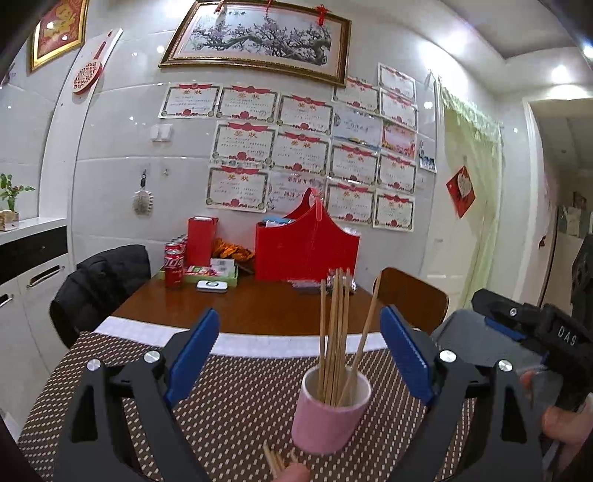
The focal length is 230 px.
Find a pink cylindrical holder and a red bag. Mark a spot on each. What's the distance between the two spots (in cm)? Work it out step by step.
Pink cylindrical holder: at (322, 429), depth ≈ 19.2 cm
Red bag: at (310, 246), depth ≈ 86.8 cm
Difference across the image ≈ 20.6 cm
Depth difference = 86.8 − 19.2 = 67.6 cm
Total distance = √(difference across the image² + depth difference²) = √(20.6² + 67.6²) = 70.7 cm
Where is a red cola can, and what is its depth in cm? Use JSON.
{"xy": [174, 256], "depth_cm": 63.5}
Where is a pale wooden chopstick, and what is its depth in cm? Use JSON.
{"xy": [353, 375], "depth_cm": 24.3}
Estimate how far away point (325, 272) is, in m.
0.911
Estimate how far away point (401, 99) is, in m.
1.033
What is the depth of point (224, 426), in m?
0.230
